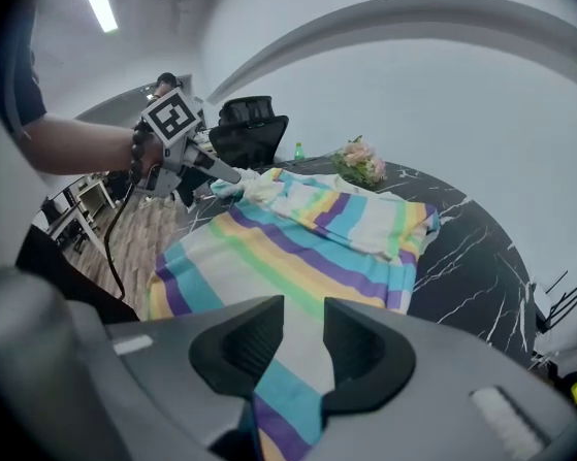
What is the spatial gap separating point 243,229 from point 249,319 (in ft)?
0.69

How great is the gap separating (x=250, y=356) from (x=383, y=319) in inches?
2.92

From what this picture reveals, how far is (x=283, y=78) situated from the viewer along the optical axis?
990 mm

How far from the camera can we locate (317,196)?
12.81 inches

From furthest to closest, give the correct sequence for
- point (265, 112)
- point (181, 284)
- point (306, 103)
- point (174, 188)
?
point (306, 103) > point (265, 112) > point (174, 188) > point (181, 284)

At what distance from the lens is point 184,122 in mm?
177

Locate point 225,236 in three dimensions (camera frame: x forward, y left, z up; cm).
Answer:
(26.3, 10.8, -1.1)

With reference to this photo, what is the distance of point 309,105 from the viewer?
94.8 cm

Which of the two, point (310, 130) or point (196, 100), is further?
point (196, 100)

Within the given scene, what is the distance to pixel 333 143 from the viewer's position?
958mm

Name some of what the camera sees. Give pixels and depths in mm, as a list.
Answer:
- hem (303,338): 138 mm

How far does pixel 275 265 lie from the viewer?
0.21 metres

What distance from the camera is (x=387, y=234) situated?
0.647 ft

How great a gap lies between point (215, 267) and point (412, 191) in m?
0.48

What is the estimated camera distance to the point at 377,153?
0.75 metres

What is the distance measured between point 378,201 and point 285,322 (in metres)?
0.27

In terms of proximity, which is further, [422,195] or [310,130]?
[310,130]

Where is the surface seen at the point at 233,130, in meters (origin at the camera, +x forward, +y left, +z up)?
(0.778, 0.325, 0.563)
